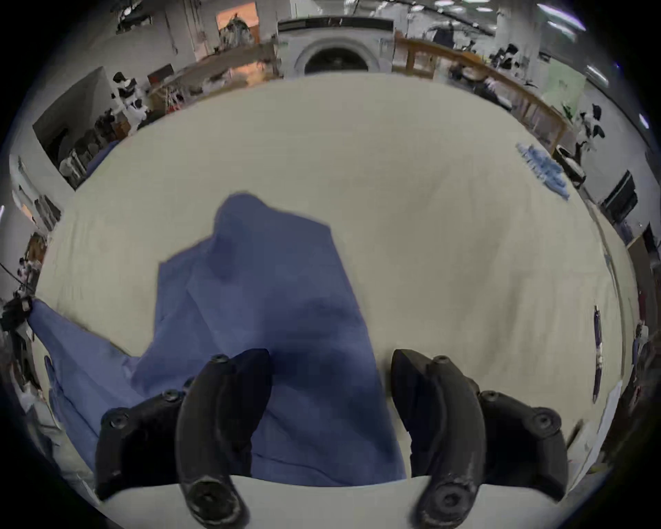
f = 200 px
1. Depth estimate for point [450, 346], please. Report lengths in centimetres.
It's 10.6 cm away.
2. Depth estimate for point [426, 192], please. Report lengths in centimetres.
It's 15.9 cm away.
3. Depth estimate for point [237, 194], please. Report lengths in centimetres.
It's 16.9 cm away.
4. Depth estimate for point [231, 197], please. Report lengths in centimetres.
It's 16.7 cm away.
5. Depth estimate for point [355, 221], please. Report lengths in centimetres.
It's 14.8 cm away.
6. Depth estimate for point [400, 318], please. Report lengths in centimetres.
It's 11.7 cm away.
